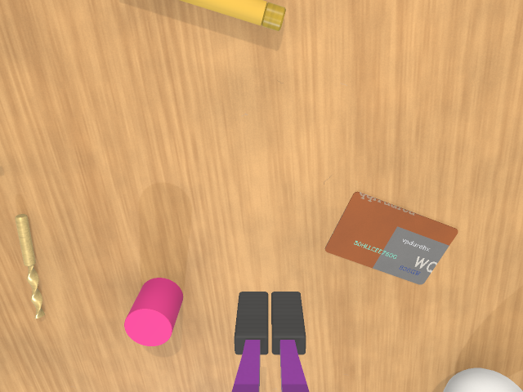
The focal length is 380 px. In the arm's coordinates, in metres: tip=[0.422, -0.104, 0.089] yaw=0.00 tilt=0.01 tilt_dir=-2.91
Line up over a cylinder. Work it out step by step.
Cylinder: at (155, 312)
Spot straight below the gripper: (271, 167)
Gap right in the picture ≈ -0.084 m
Gap up in the picture ≈ -0.096 m
Picture right, in the arm's axes = (cos(yaw), sin(yaw)) = (cos(0.00), sin(0.00)) = (1.000, 0.000)
Picture up, in the arm's axes = (-sin(yaw), cos(yaw)) = (0.000, 1.000)
Move = gap right · picture right + gap up · picture up = -0.084 · (1.000, 0.000) + (-0.096) · (0.000, 1.000) = (-0.084, -0.096) m
Target = tip + move = (0.422, -0.104) + (-0.084, -0.096) = (0.338, -0.200) m
Distance to move = √((-0.084)² + (-0.096)²) = 0.128 m
Lined up before moving (within 0.02 m)? 0.128 ≥ 0.02, so no
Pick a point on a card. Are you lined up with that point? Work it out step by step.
Card: at (390, 238)
Spot straight below the gripper: (271, 167)
Gap right in the picture ≈ 0.090 m
Gap up in the picture ≈ -0.057 m
Picture right, in the arm's axes = (cos(yaw), sin(yaw)) = (cos(0.00), sin(0.00)) = (1.000, 0.000)
Picture up, in the arm's axes = (-sin(yaw), cos(yaw)) = (0.000, 1.000)
Move = gap right · picture right + gap up · picture up = 0.090 · (1.000, 0.000) + (-0.057) · (0.000, 1.000) = (0.090, -0.057) m
Target = tip + move = (0.422, -0.104) + (0.090, -0.057) = (0.512, -0.161) m
Distance to move = √(0.090² + (-0.057)²) = 0.107 m
Lined up (within 0.02 m)? 0.107 ≥ 0.02, so no
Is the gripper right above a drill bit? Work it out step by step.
Drill bit: at (29, 261)
Spot straight below the gripper: (271, 167)
Gap right in the picture ≈ -0.188 m
Gap up in the picture ≈ -0.073 m
Picture right, in the arm's axes = (cos(yaw), sin(yaw)) = (cos(0.00), sin(0.00)) = (1.000, 0.000)
Picture up, in the arm's axes = (-sin(yaw), cos(yaw)) = (0.000, 1.000)
Move = gap right · picture right + gap up · picture up = -0.188 · (1.000, 0.000) + (-0.073) · (0.000, 1.000) = (-0.188, -0.073) m
Target = tip + move = (0.422, -0.104) + (-0.188, -0.073) = (0.234, -0.177) m
Distance to move = √((-0.188)² + (-0.073)²) = 0.202 m
Lined up (within 0.02 m)? 0.202 ≥ 0.02, so no
